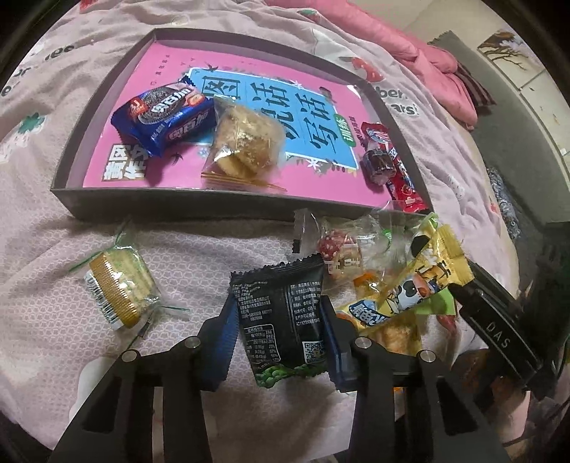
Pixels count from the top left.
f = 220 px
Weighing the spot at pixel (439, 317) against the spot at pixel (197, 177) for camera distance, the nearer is the spot at pixel (197, 177).
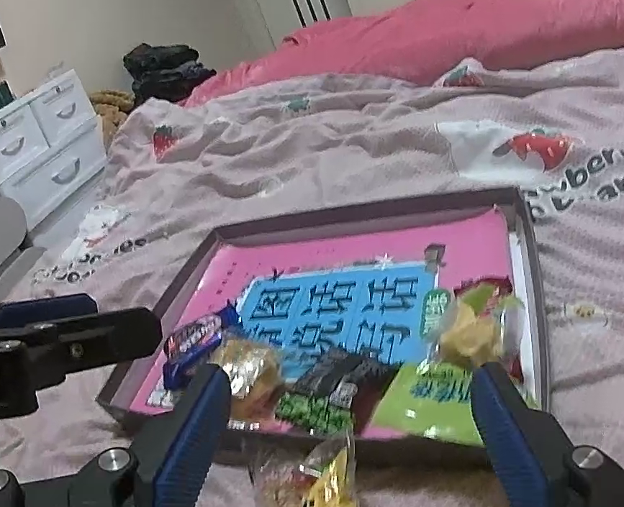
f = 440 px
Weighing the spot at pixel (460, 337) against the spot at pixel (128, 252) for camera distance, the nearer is the spot at pixel (460, 337).
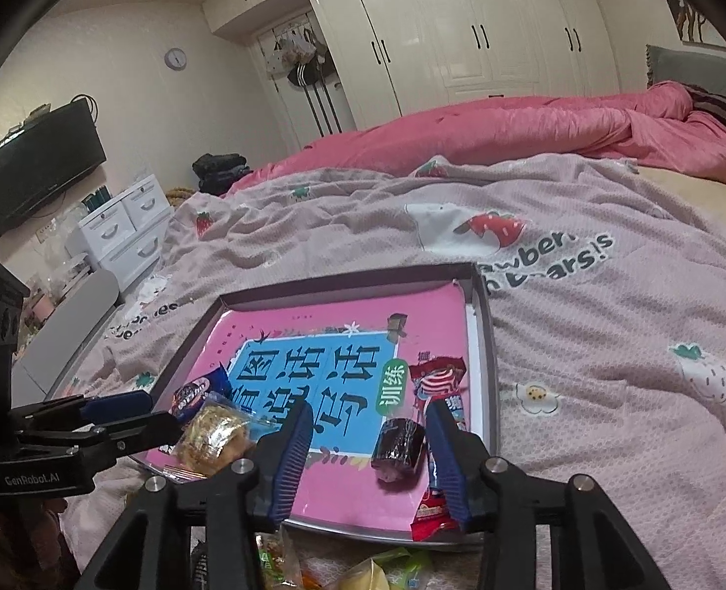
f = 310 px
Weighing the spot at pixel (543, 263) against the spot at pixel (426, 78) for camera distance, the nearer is the spot at pixel (543, 263).
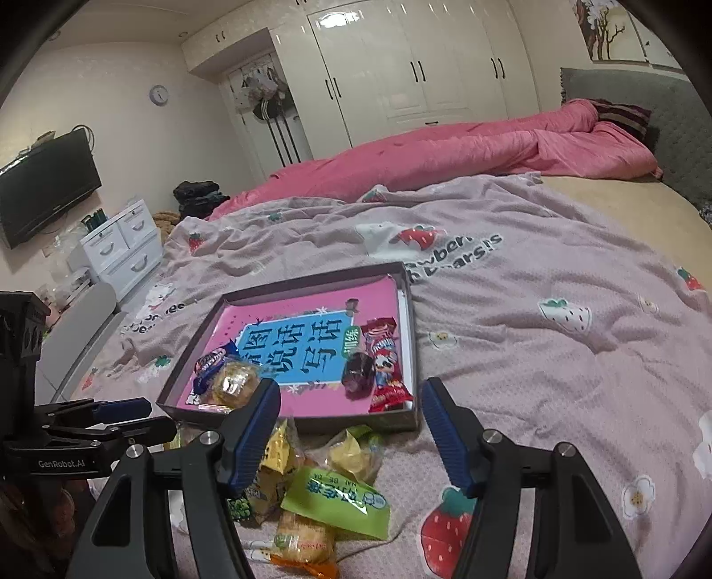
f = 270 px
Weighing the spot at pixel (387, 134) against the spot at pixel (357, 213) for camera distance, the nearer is the spot at pixel (357, 213).
